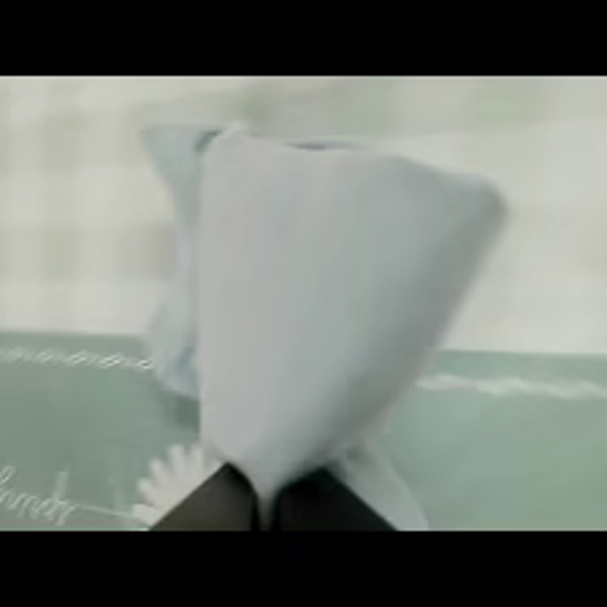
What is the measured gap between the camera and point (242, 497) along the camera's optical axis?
150mm

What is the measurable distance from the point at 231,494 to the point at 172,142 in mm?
327

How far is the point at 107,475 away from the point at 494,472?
0.925 ft

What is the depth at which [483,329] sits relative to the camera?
34.2cm

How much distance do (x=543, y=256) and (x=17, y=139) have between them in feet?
1.311

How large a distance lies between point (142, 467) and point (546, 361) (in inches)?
11.20

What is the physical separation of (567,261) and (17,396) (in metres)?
0.421

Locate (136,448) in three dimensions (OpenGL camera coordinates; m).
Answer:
(-0.094, -0.082, -0.461)

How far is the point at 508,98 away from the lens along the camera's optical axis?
31.9 cm

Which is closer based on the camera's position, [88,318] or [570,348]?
[570,348]

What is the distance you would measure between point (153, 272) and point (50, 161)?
0.427ft

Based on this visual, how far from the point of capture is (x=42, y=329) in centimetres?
50.1

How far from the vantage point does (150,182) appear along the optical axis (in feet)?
1.431

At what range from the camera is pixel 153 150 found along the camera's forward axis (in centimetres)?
43.2

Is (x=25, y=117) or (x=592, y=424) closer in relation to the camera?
(x=592, y=424)

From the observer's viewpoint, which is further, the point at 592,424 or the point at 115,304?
the point at 115,304

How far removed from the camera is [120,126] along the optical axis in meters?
0.444

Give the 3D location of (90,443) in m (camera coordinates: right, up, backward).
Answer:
(-0.134, -0.082, -0.482)

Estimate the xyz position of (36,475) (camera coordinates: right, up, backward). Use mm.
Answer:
(-187, -114, -513)

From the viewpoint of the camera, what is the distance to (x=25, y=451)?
0.517m

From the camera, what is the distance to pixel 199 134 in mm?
412
